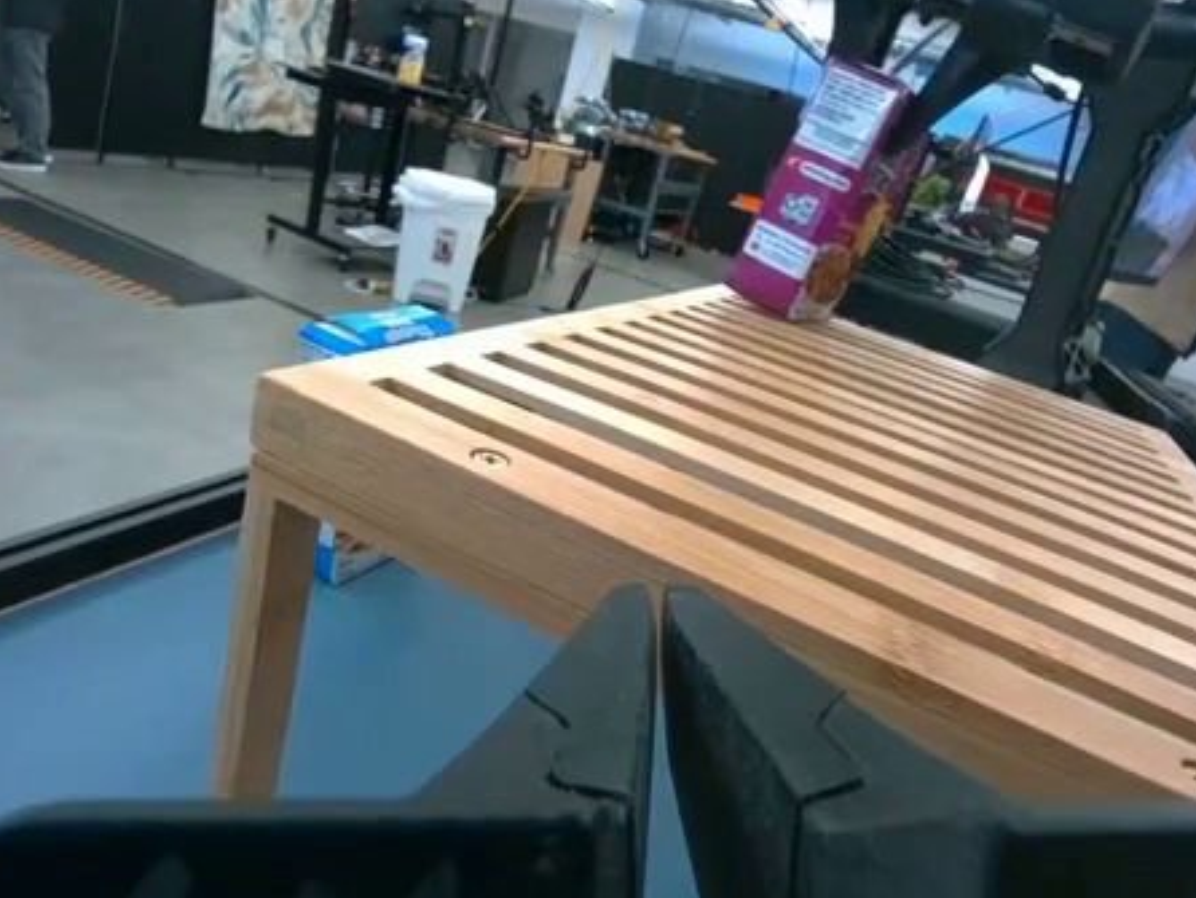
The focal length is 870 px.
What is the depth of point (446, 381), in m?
0.21
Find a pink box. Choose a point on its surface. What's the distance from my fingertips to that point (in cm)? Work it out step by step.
Where the fingertips would meet: pixel (659, 621), depth ~ 11.0 cm
Pink box: pixel (835, 188), depth ~ 39.4 cm
Ahead = object depth - fingertip depth = 39.4 - 11.0 = 28.4 cm
Right of the fingertips ~ 10.6 cm
Down from the fingertips ~ -14.7 cm
Straight-line distance = sqrt(ahead**2 + right**2 + down**2) = sqrt(28.4**2 + 10.6**2 + (-14.7)**2) = 33.7 cm
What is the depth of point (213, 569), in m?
0.41
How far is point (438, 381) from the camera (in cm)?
21.1
